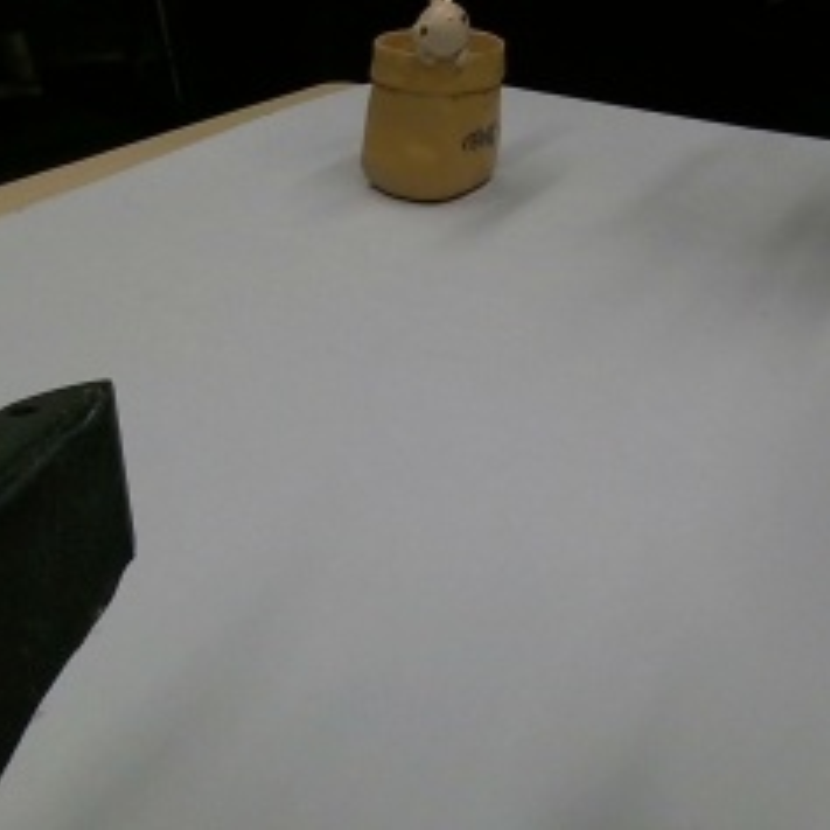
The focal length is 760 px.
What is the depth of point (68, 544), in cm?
8.1
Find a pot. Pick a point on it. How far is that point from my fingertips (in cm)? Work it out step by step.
Where the fingertips would meet: pixel (502, 423), depth ≈ 11.2 cm
Pot: pixel (436, 110), depth ≈ 40.6 cm
Forward = object depth - fingertip depth = 40.6 - 11.2 = 29.4 cm
Right of the fingertips ≈ -0.9 cm
Down from the fingertips ≈ -16.3 cm
Total distance = √(forward² + right² + down²) = √(29.4² + (-0.9)² + (-16.3)²) = 33.6 cm
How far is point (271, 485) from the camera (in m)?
0.245
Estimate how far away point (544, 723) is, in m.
0.180
